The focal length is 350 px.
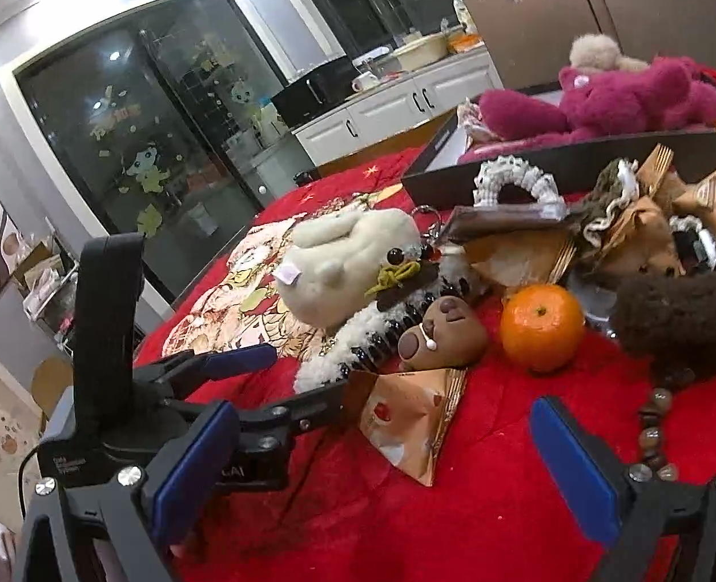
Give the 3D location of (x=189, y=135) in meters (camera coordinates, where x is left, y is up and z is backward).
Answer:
(0.938, 0.849, -1.634)

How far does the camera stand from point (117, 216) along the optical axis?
4.447 ft

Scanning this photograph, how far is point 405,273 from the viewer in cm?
18.5

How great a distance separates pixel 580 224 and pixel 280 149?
2.207 metres

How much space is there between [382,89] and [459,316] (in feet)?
5.676

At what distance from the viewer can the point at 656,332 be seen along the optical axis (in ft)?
0.270

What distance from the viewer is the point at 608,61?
20.4 centimetres

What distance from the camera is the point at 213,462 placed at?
89 millimetres

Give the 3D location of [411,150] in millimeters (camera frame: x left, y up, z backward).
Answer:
(-72, 198, -462)

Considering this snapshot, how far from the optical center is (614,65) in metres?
0.203

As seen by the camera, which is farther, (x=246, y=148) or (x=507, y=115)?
(x=246, y=148)

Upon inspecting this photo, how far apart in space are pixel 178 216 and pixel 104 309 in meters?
1.767

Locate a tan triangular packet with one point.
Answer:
(415,421)

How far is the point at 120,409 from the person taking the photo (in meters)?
0.117

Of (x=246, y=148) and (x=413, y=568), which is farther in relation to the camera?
(x=246, y=148)

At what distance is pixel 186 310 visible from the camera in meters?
0.468

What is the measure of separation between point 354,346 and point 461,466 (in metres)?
0.084

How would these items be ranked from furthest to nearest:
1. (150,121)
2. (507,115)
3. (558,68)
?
(150,121) → (558,68) → (507,115)
